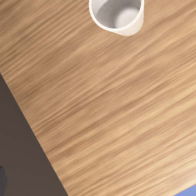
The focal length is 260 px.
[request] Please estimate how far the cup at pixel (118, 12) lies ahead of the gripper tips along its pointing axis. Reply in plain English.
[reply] Counting only the direction the gripper points, the cup at pixel (118, 12) is ahead of the jaw tips by 0.329 m.
